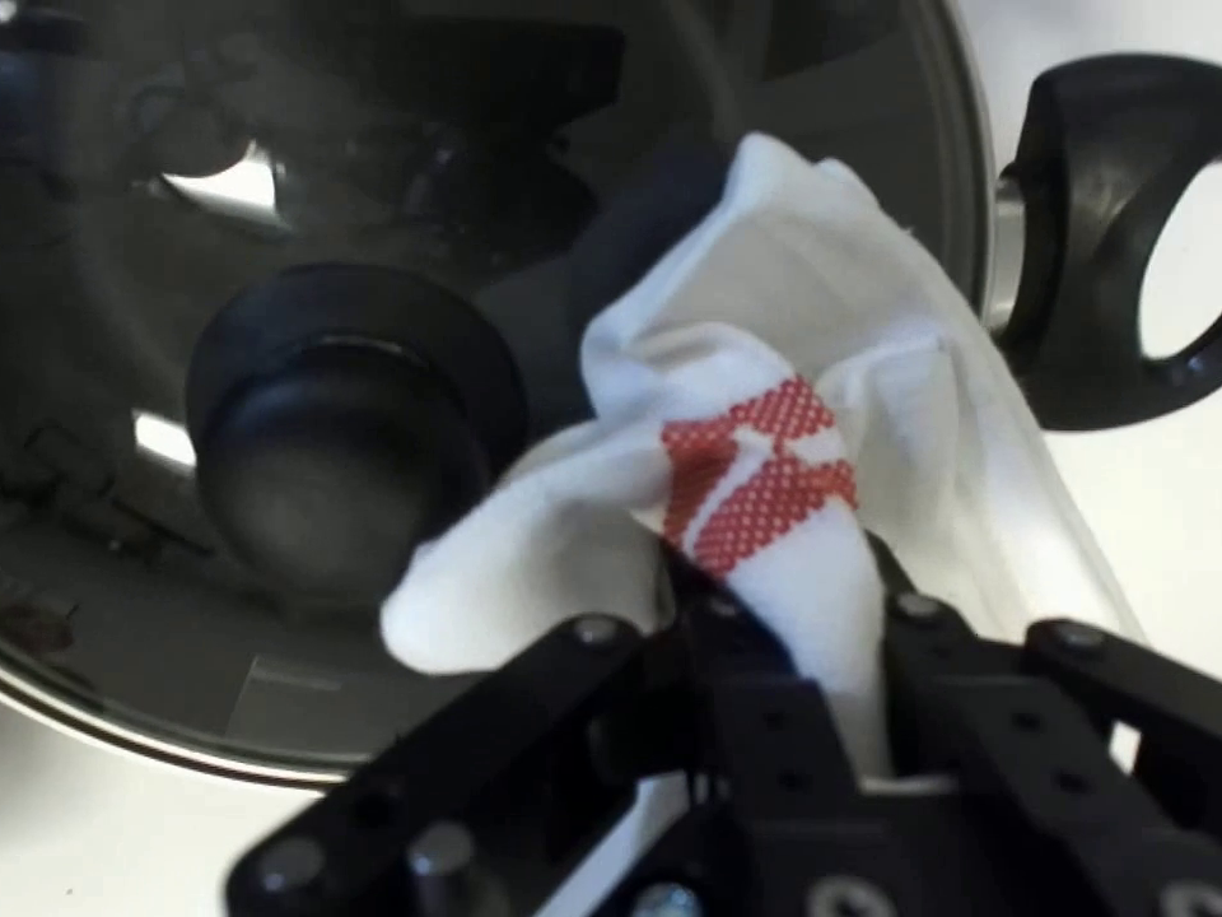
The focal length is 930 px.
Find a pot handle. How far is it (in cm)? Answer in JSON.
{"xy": [1137, 116], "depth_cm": 25.0}
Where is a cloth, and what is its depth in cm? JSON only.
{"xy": [815, 422], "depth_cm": 13.7}
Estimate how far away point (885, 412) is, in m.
0.152
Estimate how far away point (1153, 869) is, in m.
0.076
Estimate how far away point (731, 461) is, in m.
0.137
